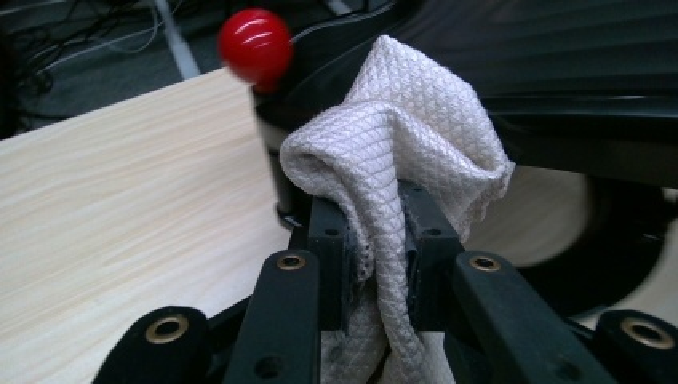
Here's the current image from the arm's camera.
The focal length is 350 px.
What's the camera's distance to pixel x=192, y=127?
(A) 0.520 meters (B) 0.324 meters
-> (B)
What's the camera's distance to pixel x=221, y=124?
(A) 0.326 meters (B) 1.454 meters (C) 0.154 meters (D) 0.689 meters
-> (A)
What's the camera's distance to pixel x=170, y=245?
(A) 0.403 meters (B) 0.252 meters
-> (B)
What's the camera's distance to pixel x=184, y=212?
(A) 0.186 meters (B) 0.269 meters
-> (B)
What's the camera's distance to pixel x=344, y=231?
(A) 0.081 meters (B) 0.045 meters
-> (A)
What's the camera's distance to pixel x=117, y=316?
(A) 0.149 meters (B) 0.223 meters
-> (B)
